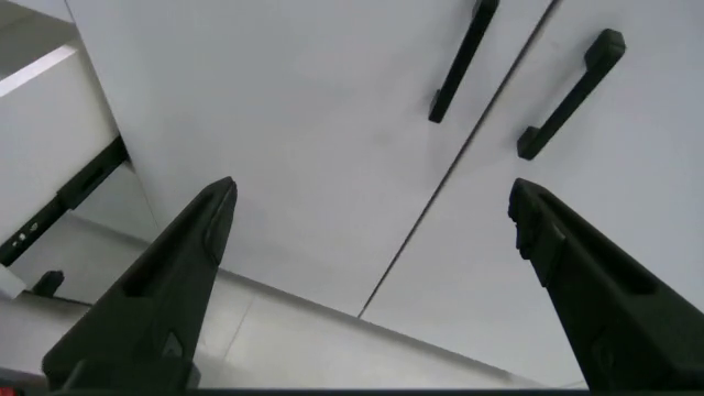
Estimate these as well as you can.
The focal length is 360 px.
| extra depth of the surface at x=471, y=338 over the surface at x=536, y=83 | 33.2 centimeters |
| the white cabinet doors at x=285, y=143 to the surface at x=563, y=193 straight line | 28.2 centimeters |
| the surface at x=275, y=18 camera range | 28.4 centimeters |
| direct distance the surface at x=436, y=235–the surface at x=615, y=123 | 21.4 centimeters |
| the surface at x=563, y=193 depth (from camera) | 34.0 centimeters |
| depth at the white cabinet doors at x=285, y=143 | 38.2 centimeters |
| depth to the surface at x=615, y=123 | 27.8 centimeters |
